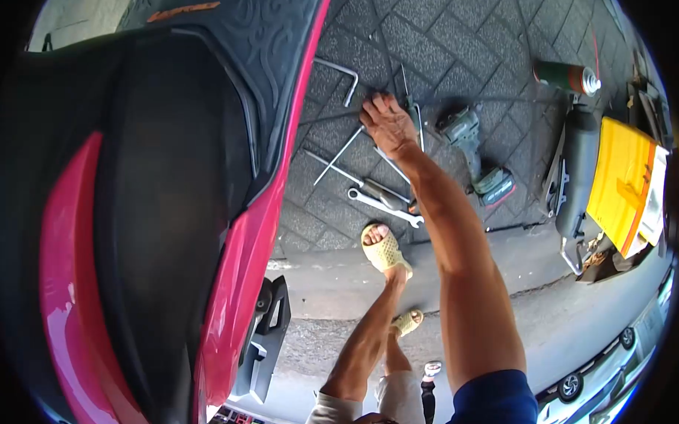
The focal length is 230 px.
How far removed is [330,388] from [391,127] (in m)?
0.52

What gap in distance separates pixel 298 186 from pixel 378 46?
42.0 cm

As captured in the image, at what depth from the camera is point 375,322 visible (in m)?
0.52

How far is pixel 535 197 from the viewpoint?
531 mm

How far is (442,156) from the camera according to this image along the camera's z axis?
0.53 metres

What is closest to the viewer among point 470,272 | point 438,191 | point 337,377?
point 470,272

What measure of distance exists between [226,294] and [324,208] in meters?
0.47

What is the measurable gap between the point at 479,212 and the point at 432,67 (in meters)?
0.42

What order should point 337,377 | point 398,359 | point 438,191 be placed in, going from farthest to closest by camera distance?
point 398,359, point 337,377, point 438,191

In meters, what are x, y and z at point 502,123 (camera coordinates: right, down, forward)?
(0.427, -0.226, 0.452)

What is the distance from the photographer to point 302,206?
25.94 inches

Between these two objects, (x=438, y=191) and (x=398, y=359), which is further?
(x=398, y=359)

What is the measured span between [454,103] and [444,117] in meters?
0.04

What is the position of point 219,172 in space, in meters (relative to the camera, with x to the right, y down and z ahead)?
(-0.106, -0.034, 0.181)

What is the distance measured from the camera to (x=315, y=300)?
3.420 ft

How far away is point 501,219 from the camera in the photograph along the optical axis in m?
0.59

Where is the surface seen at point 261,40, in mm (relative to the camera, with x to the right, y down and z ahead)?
(-82, -182, 183)

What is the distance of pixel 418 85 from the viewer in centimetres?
44.6

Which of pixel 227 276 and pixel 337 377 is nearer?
pixel 227 276

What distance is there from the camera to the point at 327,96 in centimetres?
48.9

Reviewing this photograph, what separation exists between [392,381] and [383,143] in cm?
63.0

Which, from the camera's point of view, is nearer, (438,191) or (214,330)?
(214,330)

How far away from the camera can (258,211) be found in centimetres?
22.3
